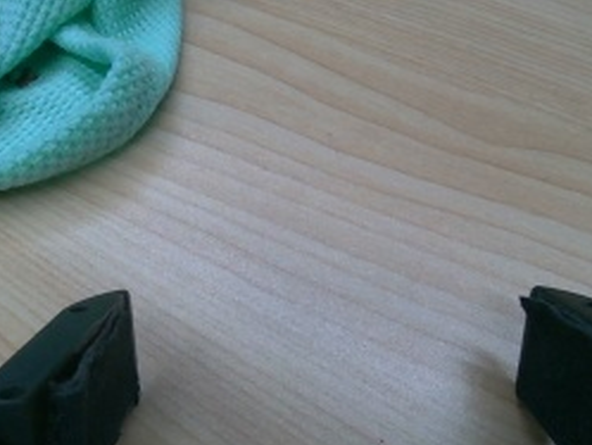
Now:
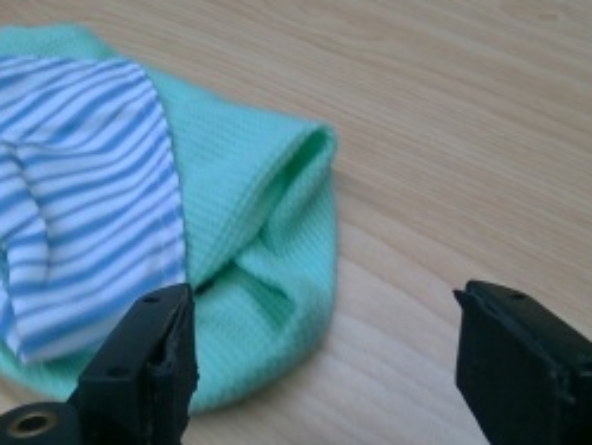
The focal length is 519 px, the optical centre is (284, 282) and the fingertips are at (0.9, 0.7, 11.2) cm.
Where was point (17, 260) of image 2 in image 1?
out of view
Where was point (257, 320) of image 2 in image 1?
[80, 97]
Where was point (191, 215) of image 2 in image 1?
out of view
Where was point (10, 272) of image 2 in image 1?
out of view
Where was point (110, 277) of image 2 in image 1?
out of view
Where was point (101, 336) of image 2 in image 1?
out of view
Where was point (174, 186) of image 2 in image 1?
out of view
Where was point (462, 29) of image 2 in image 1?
out of view
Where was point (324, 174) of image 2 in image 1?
out of view
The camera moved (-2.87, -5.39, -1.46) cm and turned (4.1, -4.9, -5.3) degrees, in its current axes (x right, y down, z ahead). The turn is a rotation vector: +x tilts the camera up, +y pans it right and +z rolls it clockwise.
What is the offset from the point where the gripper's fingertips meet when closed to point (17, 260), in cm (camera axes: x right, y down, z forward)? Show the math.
Match in image 1: out of view, so can't triangulate
Depth ≈ 14.3 cm
Right of the camera = (x - centre x) · depth / focal length = (17 - 284) · 14.3 / 519 = -7.4 cm
Down from the camera = (y - centre y) · depth / focal length = (260 - 282) · 14.3 / 519 = -0.6 cm
Offset = (right, down, depth) - fingertips = (-7.4, -0.6, 14.3) - (0.9, 0.7, 11.2) = (-8.3, -1.3, 3.1) cm
If I closed now, would that point be between the fingertips? no
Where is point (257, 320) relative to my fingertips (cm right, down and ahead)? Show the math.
Match in image 1: (80, 97)
Lens distortion: small
Without the rotation = (80, 97) rotated by (-4.1, 4.9, 5.3) degrees = (149, 127)
Parallax in y = 127 - 320 = -193 px
Pixels from centre = 127 - 282 = -155 px
Depth = (focal length · move down - pixels from centre · move ahead) / parallax = (519 · (-5.39) - (-155) · (-1.46)) / (-193) = (-2797.41 - 226.3) / (-193) = -3023.71 / (-193) = 15.7 cm
Right of the camera = (x - centre x) · depth / focal length = (257 - 284) · 15.7 / 519 = -0.8 cm
Down from the camera = (y - centre y) · depth / focal length = (320 - 282) · 15.7 / 519 = 1.1 cm
Offset = (right, down, depth) - fingertips = (-0.8, 1.1, 15.7) - (0.9, 0.7, 11.2) = (-1.7, 0.4, 4.5) cm
If I closed now, would that point be between the fingertips? no
